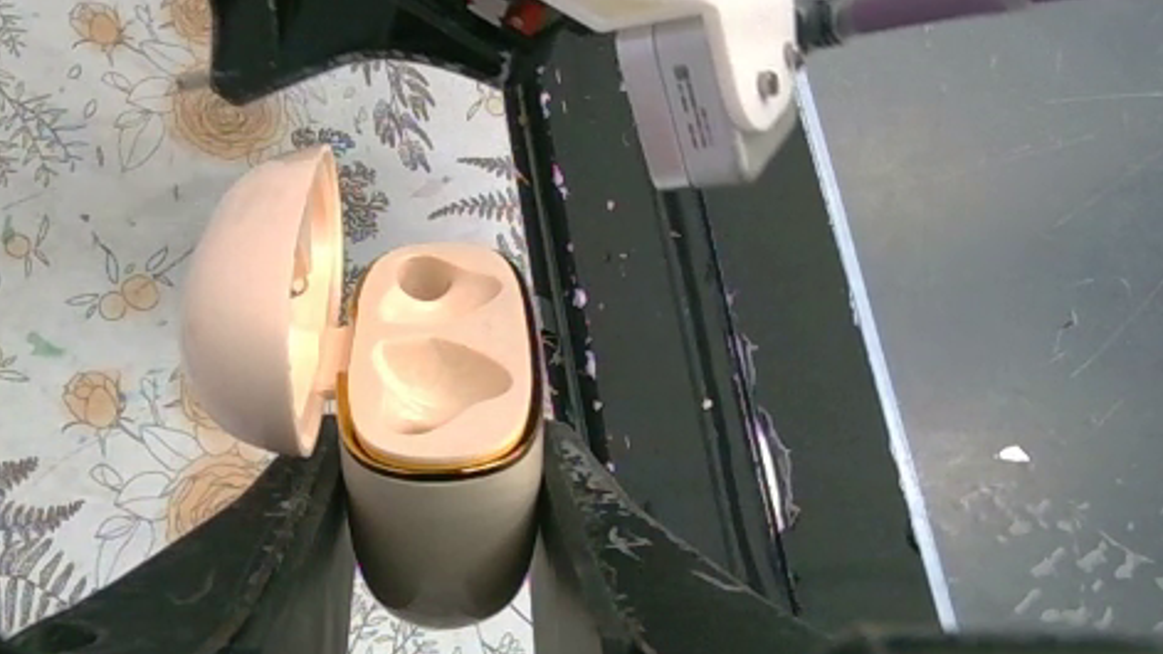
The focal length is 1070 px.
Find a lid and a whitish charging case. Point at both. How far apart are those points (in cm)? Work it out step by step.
Lid: at (265, 262), depth: about 11.6 cm
Whitish charging case: at (425, 373), depth: about 12.2 cm
Gap in the image plane: about 2.1 cm
Depth gap = 12.2 - 11.6 = 0.6 cm
Total distance = sqrt(gap in the image plane^2 + depth gap^2) = sqrt(2.1^2 + 0.6^2) = 2.2 cm
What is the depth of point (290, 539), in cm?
9.9
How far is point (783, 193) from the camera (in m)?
0.438
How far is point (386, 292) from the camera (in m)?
0.137
